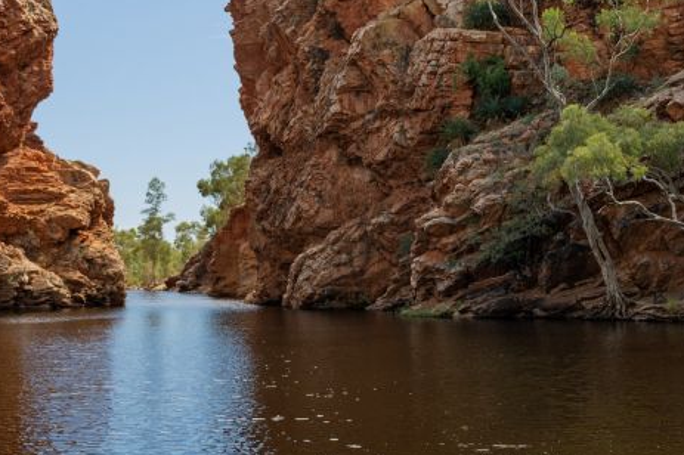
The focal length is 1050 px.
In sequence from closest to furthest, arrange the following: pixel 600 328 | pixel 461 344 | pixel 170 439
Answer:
pixel 170 439 < pixel 461 344 < pixel 600 328

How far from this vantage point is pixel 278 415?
2602 centimetres

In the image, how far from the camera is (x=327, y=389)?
3080cm

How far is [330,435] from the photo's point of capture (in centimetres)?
2302

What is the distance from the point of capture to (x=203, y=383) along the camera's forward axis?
109ft

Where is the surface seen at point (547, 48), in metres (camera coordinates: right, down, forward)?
(12.48, -11.01, 64.73)

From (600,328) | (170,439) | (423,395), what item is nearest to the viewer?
(170,439)

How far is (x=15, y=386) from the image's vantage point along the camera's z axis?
3130 cm

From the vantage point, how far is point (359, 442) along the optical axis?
72.0ft

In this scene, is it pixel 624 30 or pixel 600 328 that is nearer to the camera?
pixel 600 328

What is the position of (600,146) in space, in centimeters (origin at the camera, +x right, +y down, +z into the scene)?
(1184, -376, 4935)

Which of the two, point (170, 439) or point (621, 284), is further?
point (621, 284)

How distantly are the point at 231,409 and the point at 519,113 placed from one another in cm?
4993

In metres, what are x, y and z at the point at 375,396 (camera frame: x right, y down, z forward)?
(0.88, 4.54, 28.83)

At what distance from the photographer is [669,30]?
67087 mm

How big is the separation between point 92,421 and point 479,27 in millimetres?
58422

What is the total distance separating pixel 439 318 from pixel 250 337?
617 inches

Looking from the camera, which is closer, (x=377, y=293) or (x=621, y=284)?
(x=621, y=284)

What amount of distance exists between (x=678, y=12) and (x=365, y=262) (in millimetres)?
28156

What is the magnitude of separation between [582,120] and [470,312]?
15.9 meters

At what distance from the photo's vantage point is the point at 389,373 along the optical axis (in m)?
34.2

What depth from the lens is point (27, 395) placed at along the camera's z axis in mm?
29347

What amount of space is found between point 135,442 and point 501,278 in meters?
45.5
